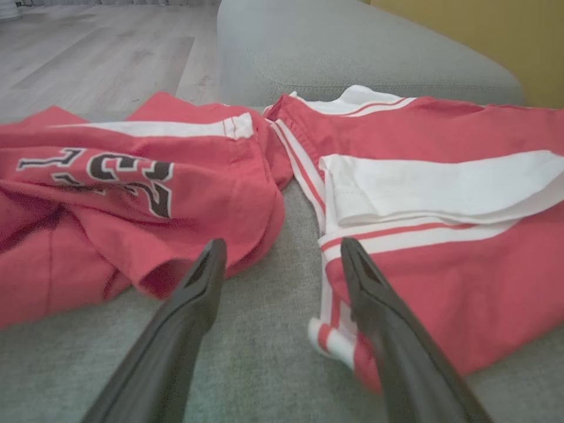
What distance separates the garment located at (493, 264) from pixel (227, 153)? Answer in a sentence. It's about 5.3 in.
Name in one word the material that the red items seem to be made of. Fabric
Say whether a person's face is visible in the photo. No, there isn't one.
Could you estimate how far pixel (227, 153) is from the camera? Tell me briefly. Roughly 5.9 in from the viewpoint.
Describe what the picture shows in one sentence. Two dark gripper fingers reach toward crumpled red and white clothing lying on a grey-green upholstered surface.
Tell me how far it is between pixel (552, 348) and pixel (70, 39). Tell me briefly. Best guess: 98.9 in.
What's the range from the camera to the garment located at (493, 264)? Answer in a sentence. The camera is 4.7 in from the garment located at (493, 264).
